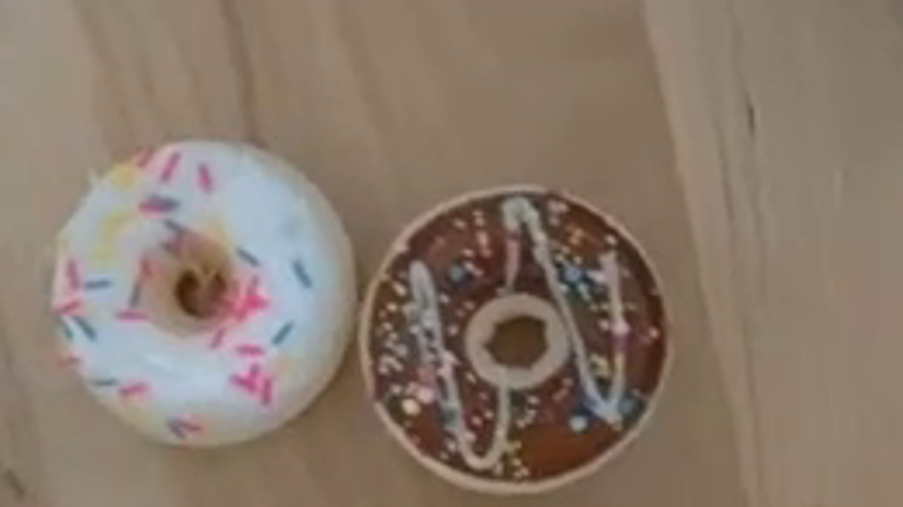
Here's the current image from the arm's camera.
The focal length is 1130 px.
0.032 meters of clearance, enough for the tiny brown donut? Return a boolean. False
